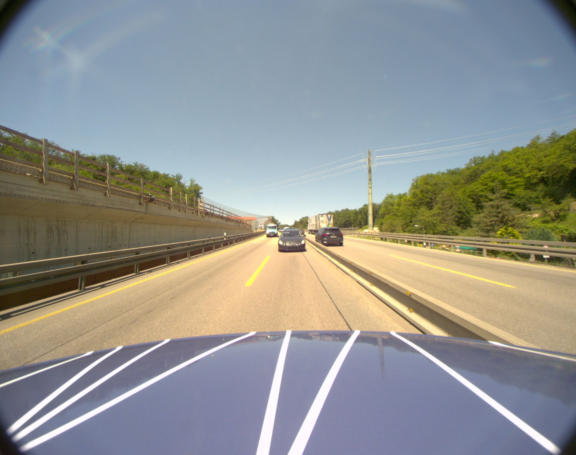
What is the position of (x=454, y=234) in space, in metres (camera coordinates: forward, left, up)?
(58.89, -48.04, -1.23)

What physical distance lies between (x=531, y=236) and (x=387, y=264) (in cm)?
3131

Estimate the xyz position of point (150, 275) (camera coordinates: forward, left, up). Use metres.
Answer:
(7.94, 5.45, -1.78)

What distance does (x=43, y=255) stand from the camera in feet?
28.1

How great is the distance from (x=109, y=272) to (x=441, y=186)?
88.3m

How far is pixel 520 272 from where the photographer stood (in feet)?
23.0

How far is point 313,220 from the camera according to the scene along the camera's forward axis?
144 feet

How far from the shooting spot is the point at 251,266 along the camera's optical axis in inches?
355

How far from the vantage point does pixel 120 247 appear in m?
12.6

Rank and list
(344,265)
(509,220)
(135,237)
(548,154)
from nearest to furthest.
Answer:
(344,265)
(135,237)
(509,220)
(548,154)

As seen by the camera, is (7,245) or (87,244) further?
(87,244)

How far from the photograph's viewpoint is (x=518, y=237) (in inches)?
1147

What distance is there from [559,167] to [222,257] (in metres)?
79.5

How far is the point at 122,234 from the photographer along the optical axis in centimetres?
1269

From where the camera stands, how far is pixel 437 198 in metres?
65.7

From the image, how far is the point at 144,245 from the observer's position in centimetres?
1469

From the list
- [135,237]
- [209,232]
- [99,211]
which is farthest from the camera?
[209,232]

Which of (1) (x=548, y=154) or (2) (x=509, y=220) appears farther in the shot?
(1) (x=548, y=154)

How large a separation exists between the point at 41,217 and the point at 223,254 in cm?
816

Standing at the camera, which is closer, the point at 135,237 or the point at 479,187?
the point at 135,237

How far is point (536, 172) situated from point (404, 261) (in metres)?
80.2

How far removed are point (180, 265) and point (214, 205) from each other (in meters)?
17.5

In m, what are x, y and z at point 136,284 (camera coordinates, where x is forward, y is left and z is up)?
(6.57, 4.96, -1.77)
